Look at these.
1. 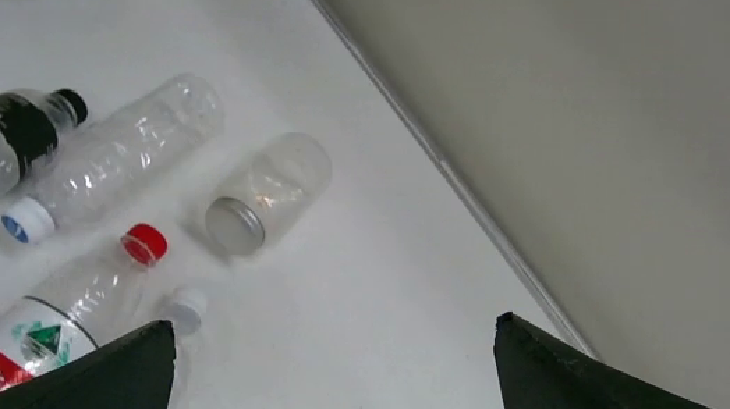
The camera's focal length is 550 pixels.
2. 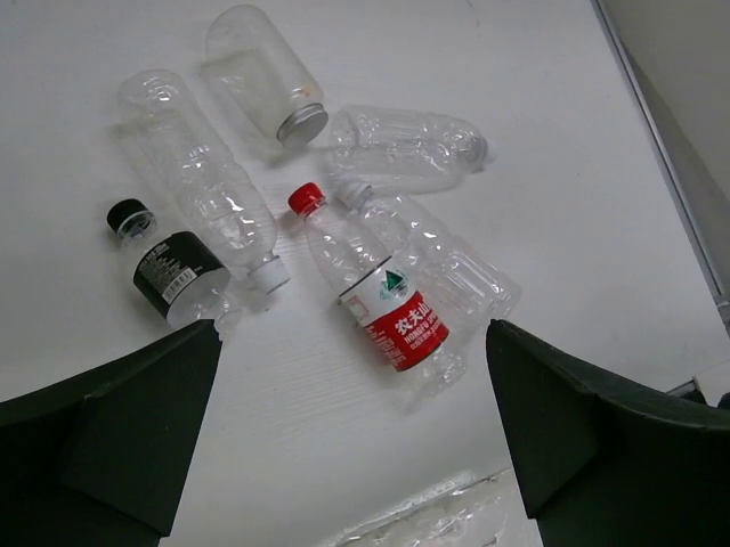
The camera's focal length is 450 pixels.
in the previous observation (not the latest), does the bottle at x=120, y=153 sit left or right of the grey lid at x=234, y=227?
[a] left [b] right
a
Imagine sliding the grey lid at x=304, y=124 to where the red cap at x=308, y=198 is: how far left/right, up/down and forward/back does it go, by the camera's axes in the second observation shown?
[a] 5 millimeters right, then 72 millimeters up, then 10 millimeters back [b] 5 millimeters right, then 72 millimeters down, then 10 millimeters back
b
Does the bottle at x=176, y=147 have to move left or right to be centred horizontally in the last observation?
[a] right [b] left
a
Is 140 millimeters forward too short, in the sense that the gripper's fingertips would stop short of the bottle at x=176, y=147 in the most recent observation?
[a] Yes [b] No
a
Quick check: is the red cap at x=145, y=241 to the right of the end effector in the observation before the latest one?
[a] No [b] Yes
a
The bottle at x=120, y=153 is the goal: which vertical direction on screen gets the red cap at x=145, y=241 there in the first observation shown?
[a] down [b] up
b
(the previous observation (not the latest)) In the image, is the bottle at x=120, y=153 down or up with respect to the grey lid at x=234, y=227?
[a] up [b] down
a
